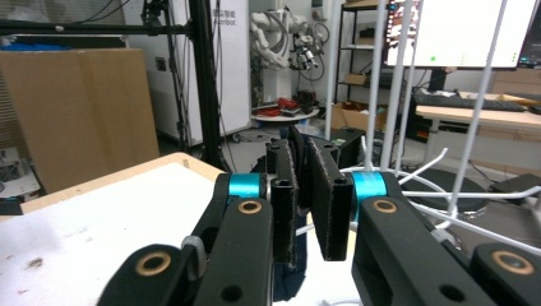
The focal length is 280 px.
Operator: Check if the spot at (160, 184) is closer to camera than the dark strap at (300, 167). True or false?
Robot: false
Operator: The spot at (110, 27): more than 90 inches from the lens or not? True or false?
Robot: false
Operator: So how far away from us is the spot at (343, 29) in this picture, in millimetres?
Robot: 3136
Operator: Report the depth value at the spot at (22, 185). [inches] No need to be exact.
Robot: 67
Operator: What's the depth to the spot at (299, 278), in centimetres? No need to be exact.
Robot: 20
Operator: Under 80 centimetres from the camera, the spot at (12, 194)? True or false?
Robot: false
